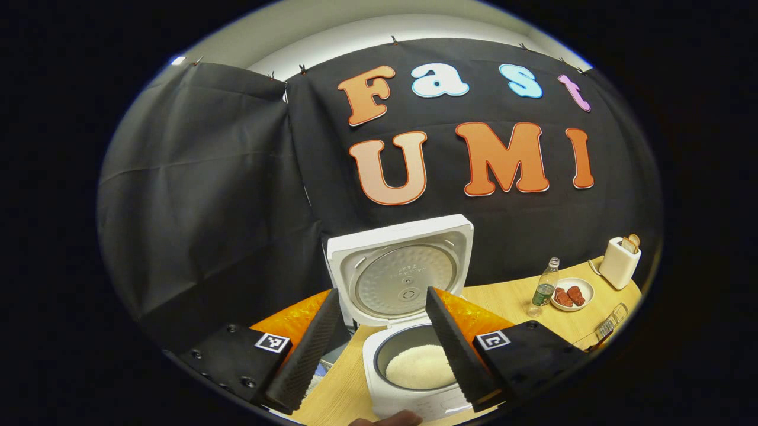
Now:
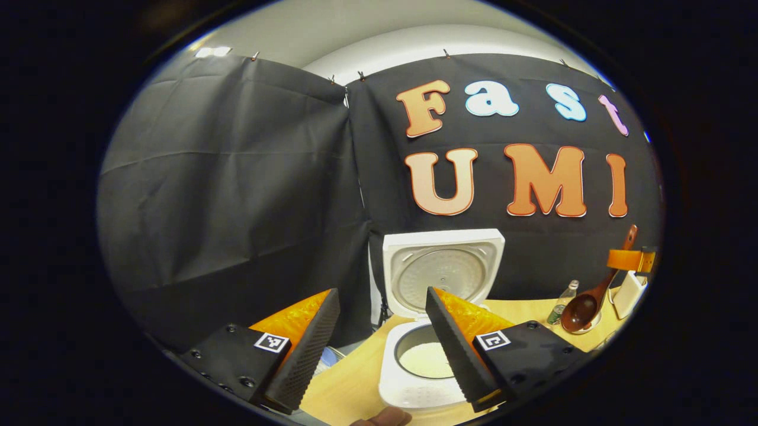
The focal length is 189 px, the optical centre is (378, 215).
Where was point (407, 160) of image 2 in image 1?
[351, 150]
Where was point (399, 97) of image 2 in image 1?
[340, 86]
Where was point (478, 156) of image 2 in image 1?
[428, 138]
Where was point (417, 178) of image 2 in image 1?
[364, 169]
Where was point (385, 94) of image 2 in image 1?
[326, 85]
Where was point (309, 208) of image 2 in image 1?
[251, 215]
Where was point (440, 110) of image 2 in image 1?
[385, 95]
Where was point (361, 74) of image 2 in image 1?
[302, 68]
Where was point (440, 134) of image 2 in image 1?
[385, 119]
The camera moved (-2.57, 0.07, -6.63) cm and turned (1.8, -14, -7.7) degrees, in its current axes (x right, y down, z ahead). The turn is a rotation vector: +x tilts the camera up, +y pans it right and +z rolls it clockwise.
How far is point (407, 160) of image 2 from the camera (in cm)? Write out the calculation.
In image 1: (351, 150)
Lens distortion: too large to triangulate
Depth ≈ 87.5 cm
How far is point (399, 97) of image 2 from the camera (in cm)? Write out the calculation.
In image 1: (340, 86)
Lens distortion: too large to triangulate
Depth ≈ 83.1 cm
